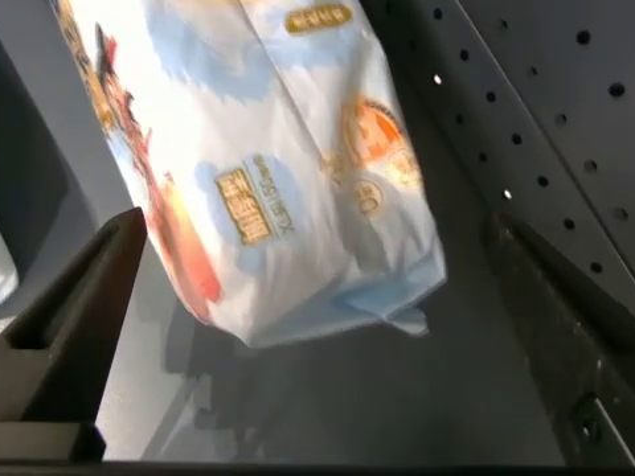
Does the point at (125, 446) sit beyond the 10 cm mark from the camera?
=> yes
distance camera the point at (595, 217)
No need to be exact.
=> 20 cm
Which of the two, the point at (586, 393) or the point at (476, 280), is further from the camera?
=> the point at (476, 280)
Find the depth of the point at (382, 389). No need to be exact.
=> 21 cm
So how far away from us is the point at (581, 44) in this picture? No need to be exact.
=> 17 cm
Roughly how far is the point at (581, 44) from the point at (382, 389) in the actual scene? No need to be exact.
=> 16 cm
